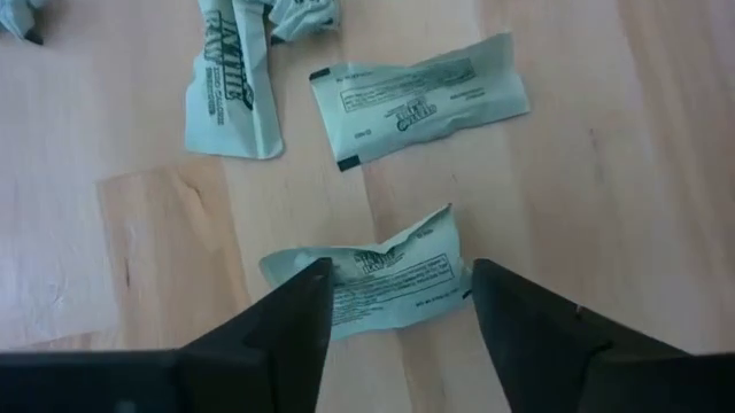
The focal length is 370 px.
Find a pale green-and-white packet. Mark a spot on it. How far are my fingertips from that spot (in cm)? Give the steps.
Where the fingertips would meet: pixel (405, 274), depth: about 11.0 cm
Pale green-and-white packet: pixel (402, 277), depth: about 11.2 cm
Forward = object depth - fingertip depth = 11.2 - 11.0 = 0.2 cm
Right of the fingertips: about -0.1 cm
Down from the fingertips: about 0.1 cm
Distance = sqrt(forward^2 + right^2 + down^2) = sqrt(0.2^2 + (-0.1)^2 + 0.1^2) = 0.2 cm
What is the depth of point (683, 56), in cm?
11.4
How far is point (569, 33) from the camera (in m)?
0.116
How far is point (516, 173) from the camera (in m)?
0.115
